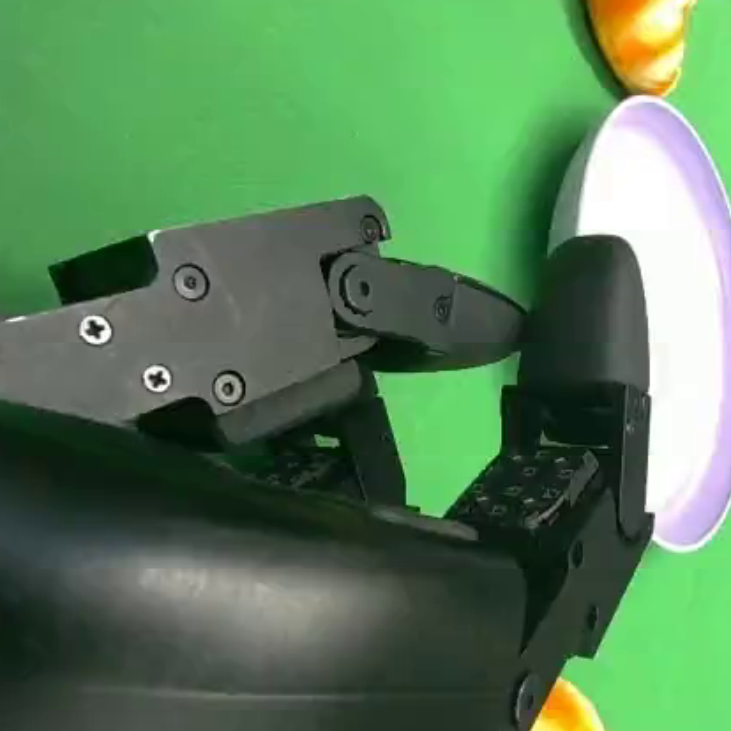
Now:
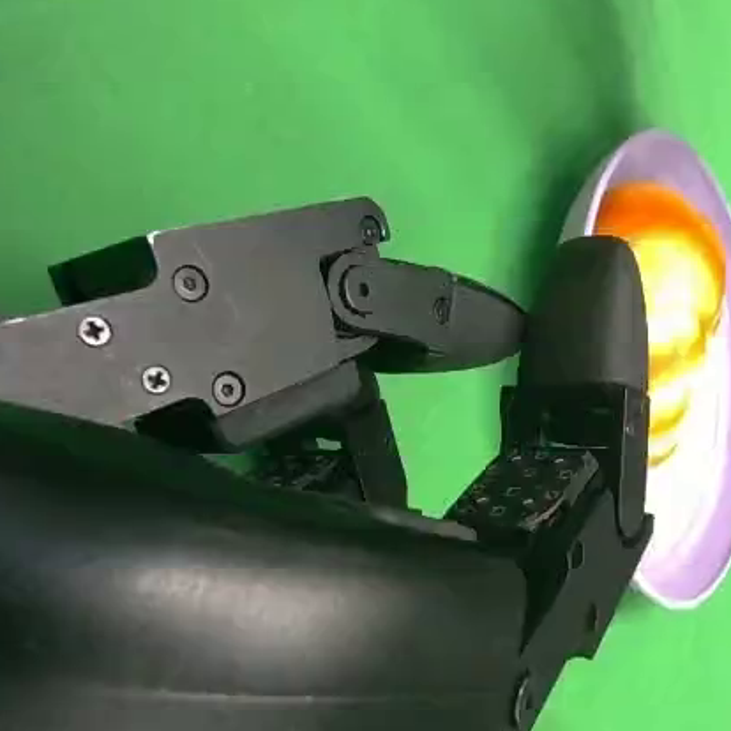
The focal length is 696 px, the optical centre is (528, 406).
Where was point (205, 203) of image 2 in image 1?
[231, 149]
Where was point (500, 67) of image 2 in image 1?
[500, 38]
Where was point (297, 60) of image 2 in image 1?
[312, 22]
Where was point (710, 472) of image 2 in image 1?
[705, 434]
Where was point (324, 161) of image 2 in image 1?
[338, 116]
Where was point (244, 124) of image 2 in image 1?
[265, 77]
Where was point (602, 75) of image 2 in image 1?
[596, 50]
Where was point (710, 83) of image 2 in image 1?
[700, 65]
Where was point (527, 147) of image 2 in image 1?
[526, 114]
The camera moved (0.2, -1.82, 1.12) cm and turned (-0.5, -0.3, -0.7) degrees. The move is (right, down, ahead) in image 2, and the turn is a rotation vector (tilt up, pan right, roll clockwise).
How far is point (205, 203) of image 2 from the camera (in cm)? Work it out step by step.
Same point in image 1: (231, 149)
Lens distortion: small
Corrected for the turn = (231, 149) rotated by (0.5, 0.3, 0.7) degrees = (238, 139)
Disparity in y = 139 - 203 = -64 px
Pixels from centre = 139 - 406 = -267 px
Depth = (focal length × move down - pixels from centre × move ahead) / disparity = (696 × (-1.82) - (-267) × 1.12) / (-64) = (-1266.72 - (-299.04)) / (-64) = -967.68 / (-64) = 15.1 cm
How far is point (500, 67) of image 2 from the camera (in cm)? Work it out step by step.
Same point in image 1: (500, 38)
Lens distortion: small
Corrected for the turn = (500, 38) rotated by (0.5, 0.3, 0.7) degrees = (508, 30)
Disparity in y = 30 - 67 = -37 px
Pixels from centre = 30 - 406 = -376 px
Depth = (focal length × move down - pixels from centre × move ahead) / disparity = (696 × (-1.82) - (-376) × 1.12) / (-37) = (-1266.72 - (-421.12)) / (-37) = -845.6 / (-37) = 22.9 cm
